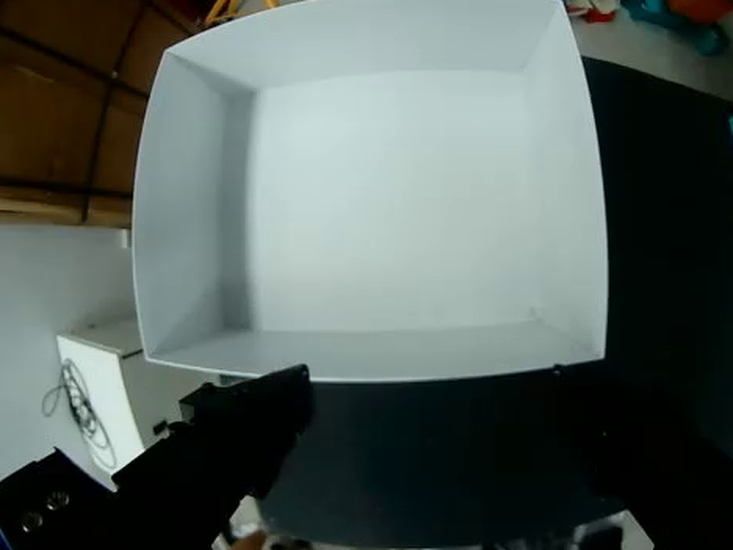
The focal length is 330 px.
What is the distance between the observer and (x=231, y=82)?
32.5 centimetres

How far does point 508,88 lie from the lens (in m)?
0.31

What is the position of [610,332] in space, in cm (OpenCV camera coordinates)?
(27.9, 7.4, 30.7)

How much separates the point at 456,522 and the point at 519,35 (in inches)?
23.37

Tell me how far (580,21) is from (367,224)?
1467mm

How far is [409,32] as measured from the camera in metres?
0.25

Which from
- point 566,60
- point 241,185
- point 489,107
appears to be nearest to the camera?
point 566,60

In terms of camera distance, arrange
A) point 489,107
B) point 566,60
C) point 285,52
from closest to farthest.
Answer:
point 566,60 < point 285,52 < point 489,107

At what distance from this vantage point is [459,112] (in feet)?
1.04

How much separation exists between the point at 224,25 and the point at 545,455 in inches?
23.06

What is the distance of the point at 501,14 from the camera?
202 mm

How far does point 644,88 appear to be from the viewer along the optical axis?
0.27 meters

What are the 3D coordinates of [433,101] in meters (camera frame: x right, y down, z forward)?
(0.067, -0.191, 0.322)

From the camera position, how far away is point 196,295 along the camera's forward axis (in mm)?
330

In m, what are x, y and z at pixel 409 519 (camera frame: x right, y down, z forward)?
(0.041, 0.341, 0.368)

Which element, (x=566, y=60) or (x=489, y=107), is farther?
(x=489, y=107)

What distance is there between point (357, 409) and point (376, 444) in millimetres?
52

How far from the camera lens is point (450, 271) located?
1.097 feet

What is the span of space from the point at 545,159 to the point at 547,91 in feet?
0.22

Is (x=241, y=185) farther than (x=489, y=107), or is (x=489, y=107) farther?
(x=241, y=185)

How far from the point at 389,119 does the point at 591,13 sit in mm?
1378

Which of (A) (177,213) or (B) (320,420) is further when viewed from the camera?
(B) (320,420)

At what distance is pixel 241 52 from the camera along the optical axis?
0.27m
